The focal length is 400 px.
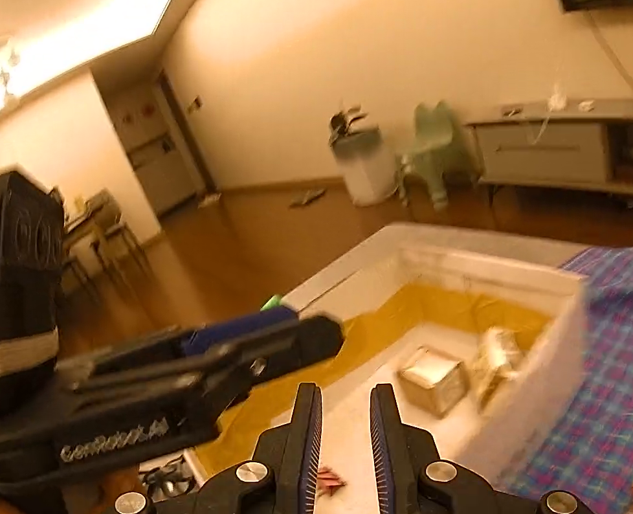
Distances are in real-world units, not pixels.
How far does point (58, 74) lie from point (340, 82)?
10.091 feet

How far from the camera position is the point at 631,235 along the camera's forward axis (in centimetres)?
114.1

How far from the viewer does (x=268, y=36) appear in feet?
9.090

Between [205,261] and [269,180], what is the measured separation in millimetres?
1344

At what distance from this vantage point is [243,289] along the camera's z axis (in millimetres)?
2155

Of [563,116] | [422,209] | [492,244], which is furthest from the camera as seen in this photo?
[422,209]

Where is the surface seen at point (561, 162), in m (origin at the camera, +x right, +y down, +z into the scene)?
(0.959, -0.396, 1.336)

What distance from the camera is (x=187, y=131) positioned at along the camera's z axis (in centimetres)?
477.9

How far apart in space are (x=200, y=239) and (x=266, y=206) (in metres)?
0.674

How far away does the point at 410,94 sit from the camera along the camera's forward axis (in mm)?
2133

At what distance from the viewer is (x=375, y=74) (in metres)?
2.238

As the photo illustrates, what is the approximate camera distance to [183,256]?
328.2cm

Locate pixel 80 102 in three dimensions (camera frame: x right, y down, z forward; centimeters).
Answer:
(-254.4, -170.1, 351.6)

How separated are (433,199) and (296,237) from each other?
0.926m

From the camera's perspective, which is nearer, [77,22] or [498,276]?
[498,276]

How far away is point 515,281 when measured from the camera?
0.318m

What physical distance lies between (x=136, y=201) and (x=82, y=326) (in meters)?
1.687

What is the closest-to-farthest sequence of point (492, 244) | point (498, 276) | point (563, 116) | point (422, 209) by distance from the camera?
point (498, 276) < point (492, 244) < point (563, 116) < point (422, 209)

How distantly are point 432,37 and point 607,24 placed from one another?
928 millimetres

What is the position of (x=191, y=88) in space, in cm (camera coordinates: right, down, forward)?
(-145.3, -195.4, 415.0)

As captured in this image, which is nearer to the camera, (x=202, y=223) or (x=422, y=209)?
(x=422, y=209)

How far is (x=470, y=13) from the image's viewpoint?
156.5 cm

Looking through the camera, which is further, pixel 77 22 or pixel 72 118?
pixel 72 118
